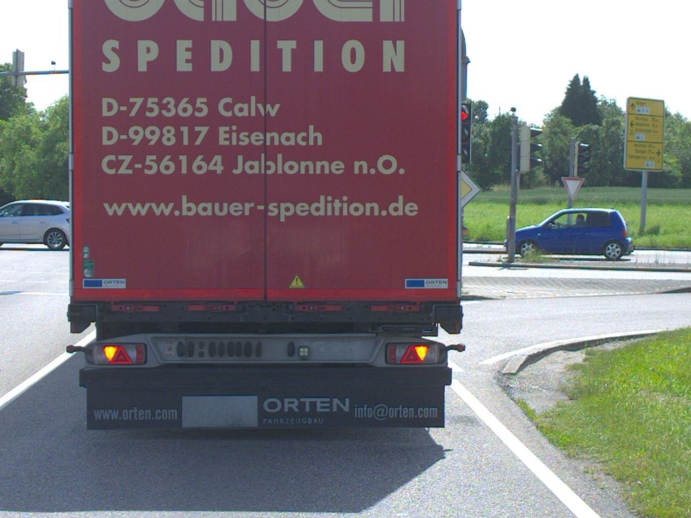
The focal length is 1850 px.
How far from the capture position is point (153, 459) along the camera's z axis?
1142 centimetres

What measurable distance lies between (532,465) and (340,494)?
60.6 inches

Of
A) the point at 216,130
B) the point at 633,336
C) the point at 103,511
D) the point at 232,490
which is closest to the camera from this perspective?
the point at 103,511

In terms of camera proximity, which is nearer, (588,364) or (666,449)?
(666,449)

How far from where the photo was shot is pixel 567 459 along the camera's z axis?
11.7 m

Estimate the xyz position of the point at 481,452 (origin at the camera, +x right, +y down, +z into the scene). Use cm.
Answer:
(87, 124, 1191)

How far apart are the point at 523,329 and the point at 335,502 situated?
1437 centimetres

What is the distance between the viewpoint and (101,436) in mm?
12154

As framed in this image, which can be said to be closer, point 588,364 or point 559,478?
point 559,478

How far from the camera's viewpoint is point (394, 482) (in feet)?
35.1

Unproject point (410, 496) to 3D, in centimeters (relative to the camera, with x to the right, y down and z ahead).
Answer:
(35, 128, 1007)

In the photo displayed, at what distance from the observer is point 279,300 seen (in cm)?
1191

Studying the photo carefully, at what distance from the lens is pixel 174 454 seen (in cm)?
1160

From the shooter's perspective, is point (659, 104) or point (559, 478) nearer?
point (559, 478)

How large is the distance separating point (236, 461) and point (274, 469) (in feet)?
0.82

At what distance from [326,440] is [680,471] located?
2625mm

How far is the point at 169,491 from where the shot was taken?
397 inches

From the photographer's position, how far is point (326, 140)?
1205cm

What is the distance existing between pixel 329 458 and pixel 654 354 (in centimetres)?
949

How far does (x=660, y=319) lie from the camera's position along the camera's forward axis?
89.8 ft

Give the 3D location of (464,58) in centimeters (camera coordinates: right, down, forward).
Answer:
(76, -128, 1187)

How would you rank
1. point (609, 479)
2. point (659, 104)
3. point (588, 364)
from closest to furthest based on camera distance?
point (609, 479), point (588, 364), point (659, 104)

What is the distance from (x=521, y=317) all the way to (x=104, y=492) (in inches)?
651
